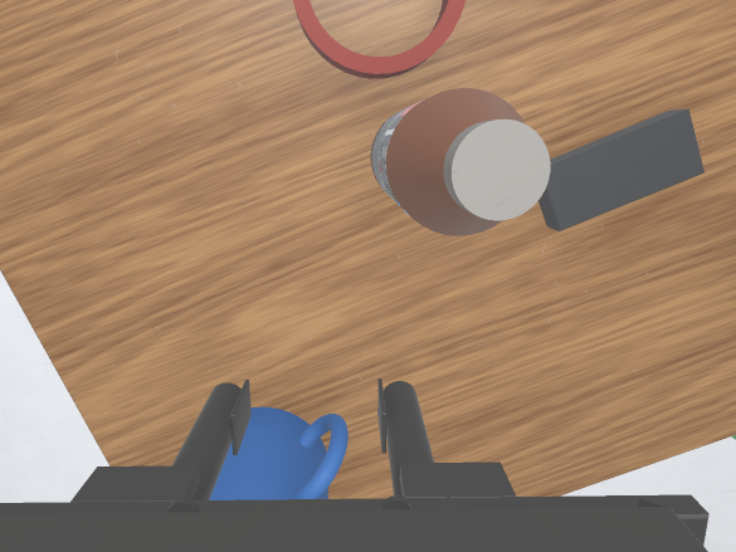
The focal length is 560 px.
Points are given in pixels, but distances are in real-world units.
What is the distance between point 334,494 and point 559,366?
0.179m

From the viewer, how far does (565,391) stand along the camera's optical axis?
1.252 feet

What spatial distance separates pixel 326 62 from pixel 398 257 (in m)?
0.123

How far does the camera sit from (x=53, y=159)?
1.075 ft

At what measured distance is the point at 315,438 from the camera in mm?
347

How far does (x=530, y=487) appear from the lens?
0.398m

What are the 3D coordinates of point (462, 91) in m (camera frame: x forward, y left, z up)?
(0.212, -0.035, 0.069)

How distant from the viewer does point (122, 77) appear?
320mm

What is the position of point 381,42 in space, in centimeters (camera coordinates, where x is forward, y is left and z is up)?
(32.4, -0.8, 13.4)

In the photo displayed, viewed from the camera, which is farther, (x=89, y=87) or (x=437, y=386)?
(x=437, y=386)

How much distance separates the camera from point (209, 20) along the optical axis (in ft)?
1.035

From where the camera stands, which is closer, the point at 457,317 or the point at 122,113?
the point at 122,113

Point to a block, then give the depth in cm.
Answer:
[620, 169], 32.6 cm

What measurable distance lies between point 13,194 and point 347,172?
0.659ft

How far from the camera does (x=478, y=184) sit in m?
0.170

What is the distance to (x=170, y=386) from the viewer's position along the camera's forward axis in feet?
1.197

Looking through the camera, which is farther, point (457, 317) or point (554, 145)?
point (457, 317)

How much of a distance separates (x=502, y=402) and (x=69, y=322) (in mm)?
288

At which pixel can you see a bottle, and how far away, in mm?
[474, 162], 168 mm
